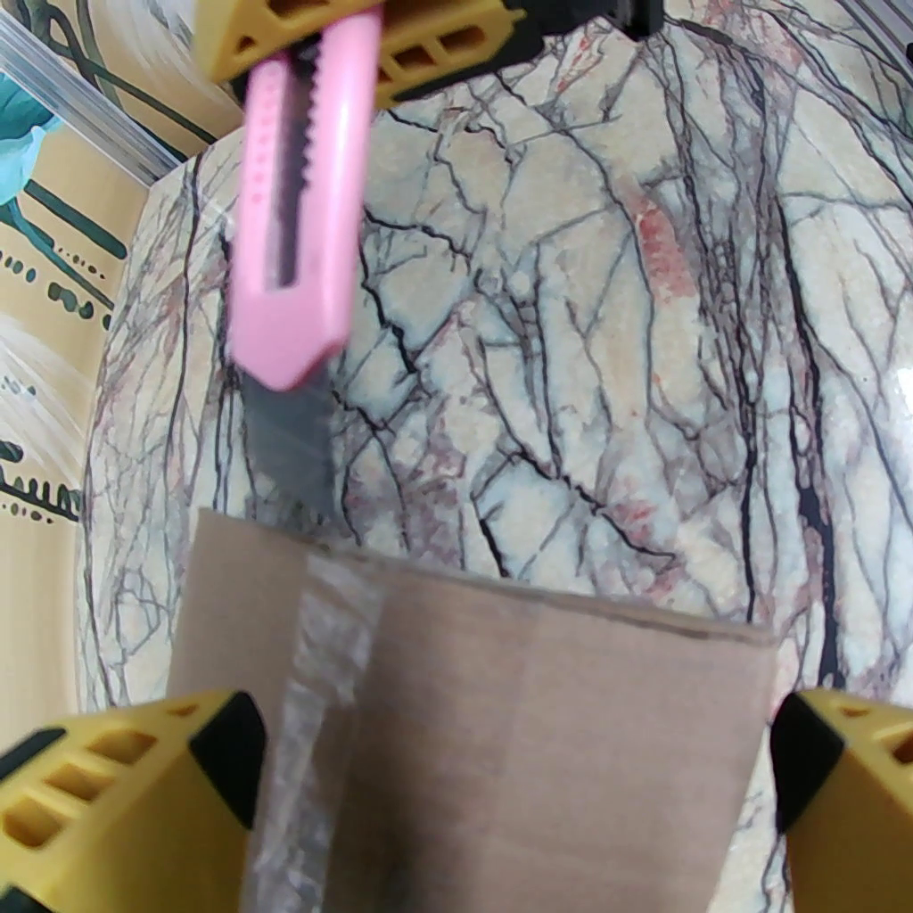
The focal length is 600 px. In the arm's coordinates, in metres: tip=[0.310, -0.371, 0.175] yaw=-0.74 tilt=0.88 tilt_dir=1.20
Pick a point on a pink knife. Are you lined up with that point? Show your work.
Pink knife: pixel (300, 204)
Going straight down, the gripper lands at: (486, 713)
Error right in the picture ≈ -0.023 m
Error up in the picture ≈ 0.087 m
Picture right, in the arm's axes = (cos(yaw), sin(yaw)) = (cos(-0.74), sin(-0.74)) = (0.738, -0.674)
Picture up, in the arm's axes = (-sin(yaw), cos(yaw)) = (0.674, 0.738)
Move = error right × picture right + error up × picture up = -0.023 × (0.738, -0.674) + 0.087 × (0.674, 0.738) = (0.042, 0.080) m
Target = tip + move = (0.310, -0.371) + (0.042, 0.080) = (0.352, -0.291) m
Distance to move = √(0.042² + 0.080²) = 0.090 m
Lined up (within 0.02 m)? 0.090 ≥ 0.02, so no
